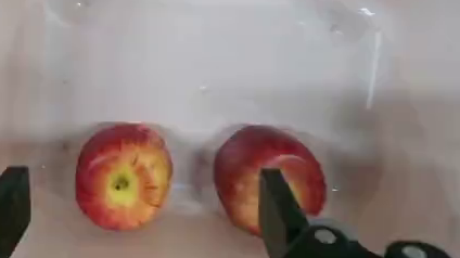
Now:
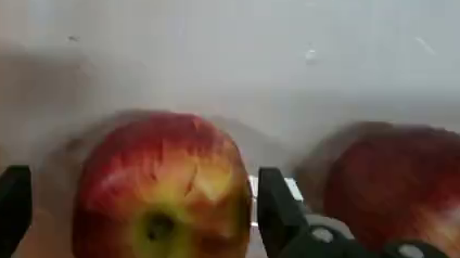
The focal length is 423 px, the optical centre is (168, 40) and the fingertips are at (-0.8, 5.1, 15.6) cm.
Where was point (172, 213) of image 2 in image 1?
[127, 175]
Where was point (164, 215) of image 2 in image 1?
[123, 177]
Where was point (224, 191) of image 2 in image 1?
[153, 162]
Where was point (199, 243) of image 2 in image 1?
[142, 189]
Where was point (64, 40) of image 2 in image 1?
[61, 80]
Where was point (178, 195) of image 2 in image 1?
[130, 166]
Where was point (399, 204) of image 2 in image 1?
[238, 167]
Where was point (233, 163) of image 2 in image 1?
[158, 148]
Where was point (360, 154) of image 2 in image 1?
[229, 143]
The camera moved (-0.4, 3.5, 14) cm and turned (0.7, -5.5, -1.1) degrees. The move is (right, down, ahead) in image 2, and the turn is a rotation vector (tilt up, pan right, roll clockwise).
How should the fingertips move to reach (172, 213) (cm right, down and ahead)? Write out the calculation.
Same point in image 1: (127, 175)
Lens distortion: small
Corrected for the turn = (127, 175) rotated by (-0.7, 5.5, 1.1) degrees = (165, 180)
Parallax in y = 180 - 213 = -33 px
Pixels from centre = 180 - 40 = 140 px
Depth = (focal length × move down - pixels from centre × move ahead) / parallax = (423 × 3.5 - 140 × 14) / (-33) = (1480.5 - 1960) / (-33) = -479.5 / (-33) = 14.5 cm
Right of the camera = (x - centre x) × depth / focal length = (172 - 168) × 14.5 / 423 = 0.1 cm
Down from the camera = (y - centre y) × depth / focal length = (213 - 40) × 14.5 / 423 = 5.9 cm
From the fingertips = (right, down, depth) - fingertips = (0.1, 5.9, 14.5) - (-0.8, 5.1, 15.6) = (0.9, 0.8, -1.1) cm
Between the fingers? yes
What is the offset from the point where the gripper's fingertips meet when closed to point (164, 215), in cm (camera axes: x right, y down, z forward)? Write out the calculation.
Same point in image 1: (123, 177)
Lens distortion: small
Corrected for the turn = (123, 177) rotated by (-0.7, 5.5, 1.1) degrees = (161, 181)
Parallax in y = 181 - 215 = -34 px
Pixels from centre = 181 - 40 = 141 px
Depth = (focal length × move down - pixels from centre × move ahead) / parallax = (423 × 3.5 - 141 × 14) / (-34) = (1480.5 - 1974) / (-34) = -493.5 / (-34) = 14.5 cm
Right of the camera = (x - centre x) × depth / focal length = (164 - 168) × 14.5 / 423 = -0.1 cm
Down from the camera = (y - centre y) × depth / focal length = (215 - 40) × 14.5 / 423 = 6.0 cm
From the fingertips = (right, down, depth) - fingertips = (-0.1, 6.0, 14.5) - (-0.8, 5.1, 15.6) = (0.7, 0.9, -1.1) cm
Between the fingers? yes
